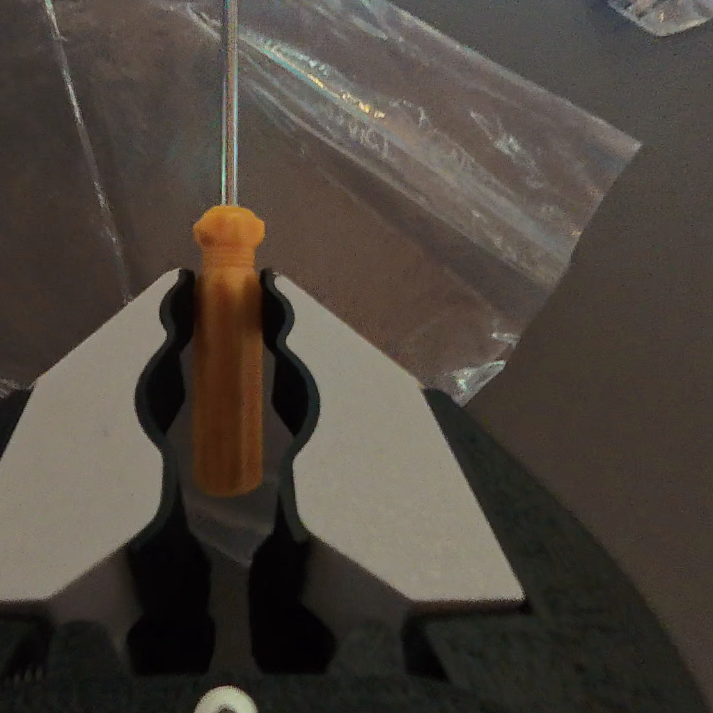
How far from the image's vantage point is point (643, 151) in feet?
0.638

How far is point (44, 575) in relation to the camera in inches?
2.37

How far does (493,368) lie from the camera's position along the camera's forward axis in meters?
0.177

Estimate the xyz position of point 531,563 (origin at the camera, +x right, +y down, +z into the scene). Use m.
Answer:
(0.019, 0.025, 0.074)

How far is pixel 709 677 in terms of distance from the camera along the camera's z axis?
174mm

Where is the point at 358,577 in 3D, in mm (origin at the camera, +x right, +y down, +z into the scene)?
(-1, 26, 69)

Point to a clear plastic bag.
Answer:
(291, 118)

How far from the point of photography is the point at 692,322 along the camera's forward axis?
0.619 ft

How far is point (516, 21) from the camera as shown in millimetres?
194

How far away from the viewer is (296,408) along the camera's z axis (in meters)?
0.103

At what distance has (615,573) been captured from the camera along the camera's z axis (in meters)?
0.075

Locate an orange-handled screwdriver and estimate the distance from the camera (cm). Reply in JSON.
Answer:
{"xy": [228, 363], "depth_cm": 13.1}
